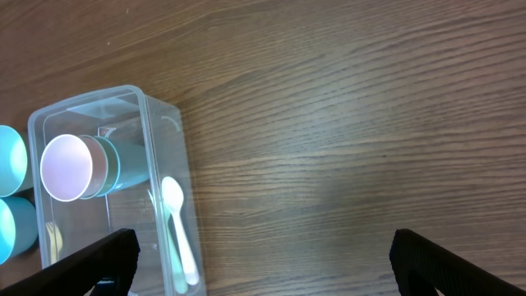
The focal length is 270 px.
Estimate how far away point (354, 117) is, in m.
0.332
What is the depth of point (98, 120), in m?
0.435
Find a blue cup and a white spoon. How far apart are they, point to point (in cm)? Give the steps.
Blue cup: at (19, 233), depth ≈ 43.5 cm
White spoon: at (173, 191), depth ≈ 40.0 cm
Gap across the image ≈ 27.6 cm
Depth gap = 43.5 - 40.0 = 3.5 cm
Distance = sqrt(gap across the image^2 + depth gap^2) = sqrt(27.6^2 + 3.5^2) = 27.8 cm
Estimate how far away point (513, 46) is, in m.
0.287
